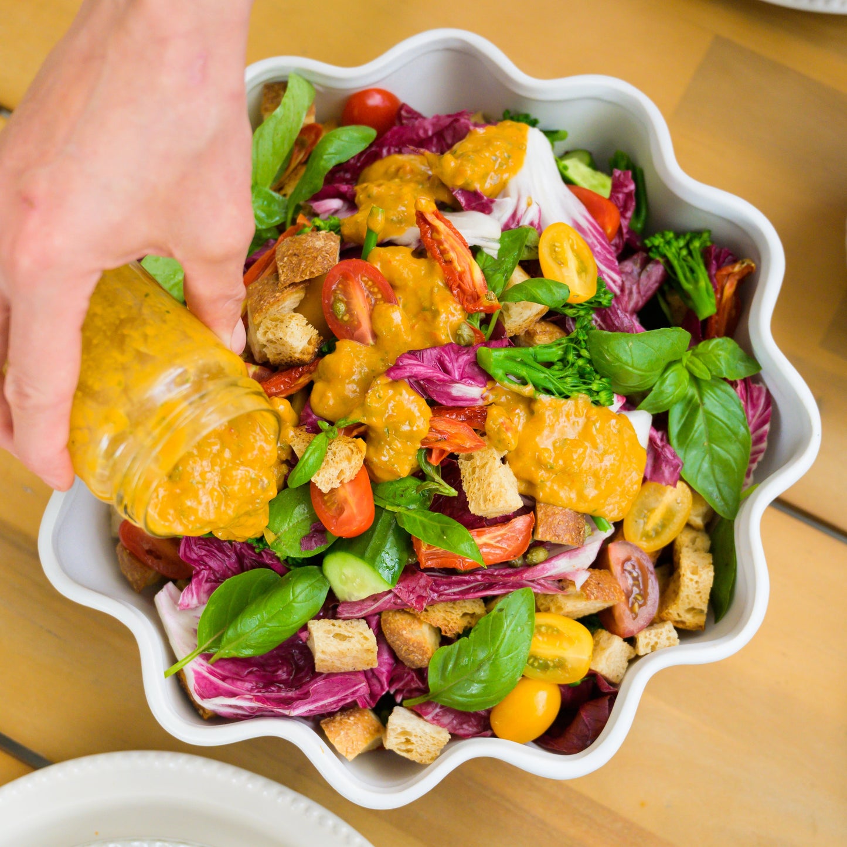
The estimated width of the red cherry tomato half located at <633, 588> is 1.0 inches.
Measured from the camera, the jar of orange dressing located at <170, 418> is 13.7 inches away.
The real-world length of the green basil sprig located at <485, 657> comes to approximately 2.3 inches.
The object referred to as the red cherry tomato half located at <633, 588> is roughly 1.5 inches long.
